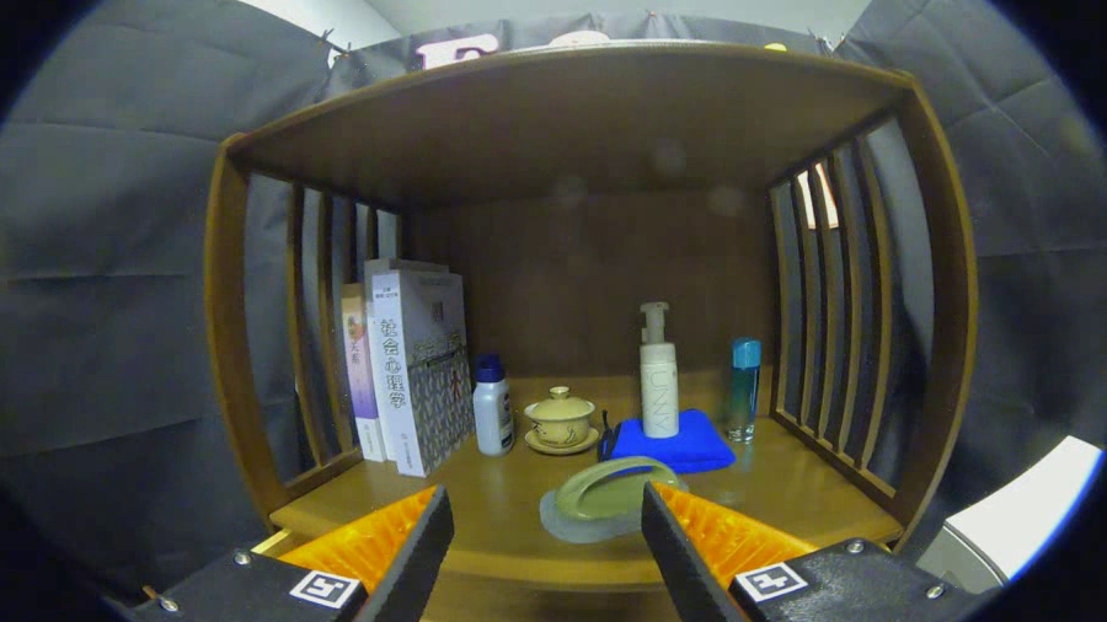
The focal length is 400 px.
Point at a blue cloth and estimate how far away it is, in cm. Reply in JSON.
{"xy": [683, 444], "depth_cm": 40.3}
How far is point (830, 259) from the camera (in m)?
0.33
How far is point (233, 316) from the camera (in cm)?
25.2
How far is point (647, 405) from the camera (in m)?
0.46
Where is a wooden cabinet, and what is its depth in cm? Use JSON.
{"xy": [591, 107], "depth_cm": 25.4}
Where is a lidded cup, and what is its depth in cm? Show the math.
Pixel: (561, 418)
Edges: (526, 422), (595, 419)
Size in pixels = √((595 − 526)² + (422 − 419)²) = 69 px
Actual size ≈ 7.7 cm
Depth = focal length × actual size ÷ size in pixels = 400 × 7.7 ÷ 69 = 44.6 cm
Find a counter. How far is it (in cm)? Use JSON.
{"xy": [801, 477], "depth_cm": 30.8}
